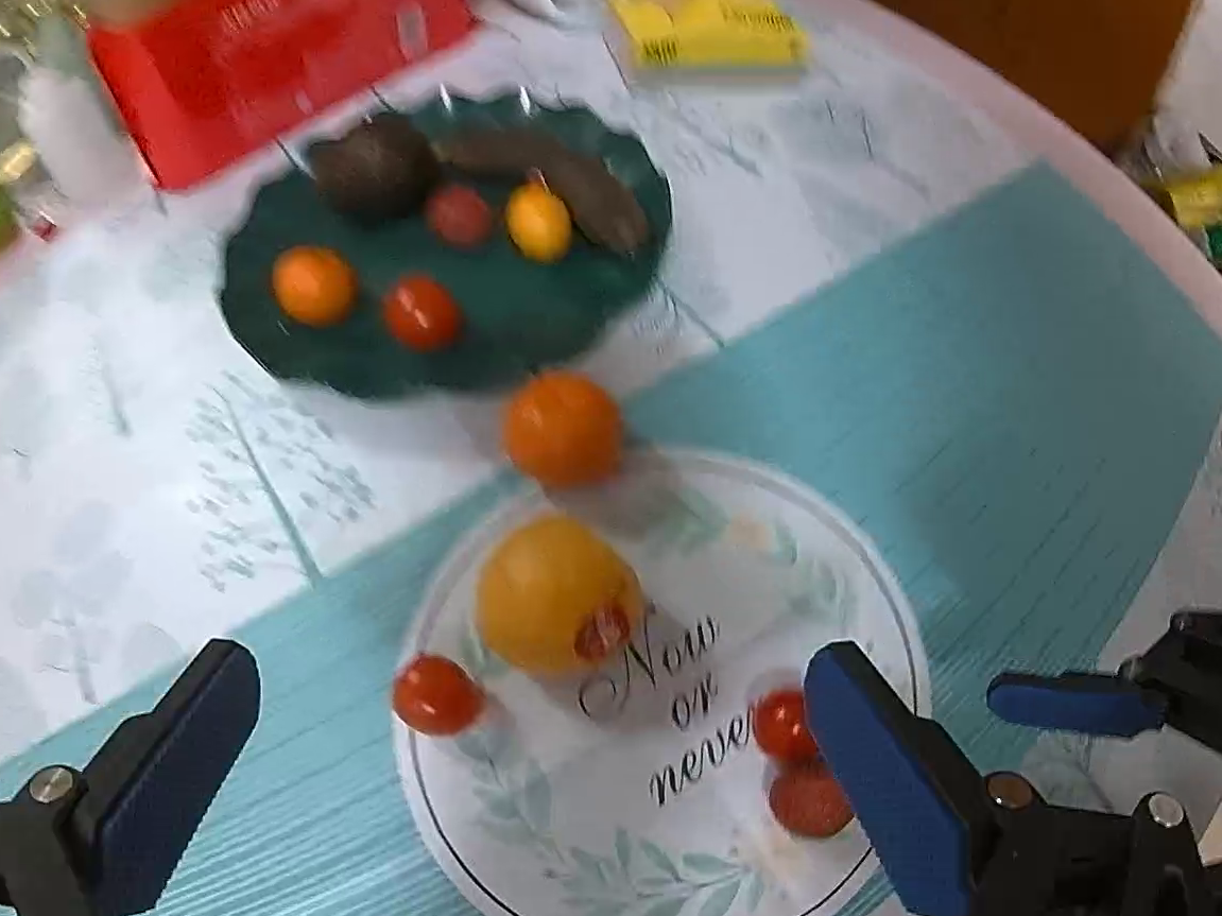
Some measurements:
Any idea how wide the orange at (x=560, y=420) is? about 4.5 centimeters
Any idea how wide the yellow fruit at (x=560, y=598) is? about 5.1 centimeters
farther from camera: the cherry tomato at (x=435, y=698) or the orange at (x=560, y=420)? the orange
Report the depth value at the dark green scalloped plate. about 30.3 centimeters
